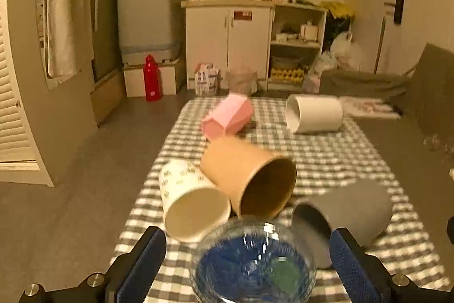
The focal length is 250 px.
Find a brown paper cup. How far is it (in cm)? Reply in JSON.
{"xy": [232, 173], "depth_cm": 24.9}
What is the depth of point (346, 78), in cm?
116.3
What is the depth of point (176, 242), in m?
0.25
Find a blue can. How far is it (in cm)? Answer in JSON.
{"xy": [252, 272], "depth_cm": 12.0}
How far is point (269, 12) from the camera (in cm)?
171.0
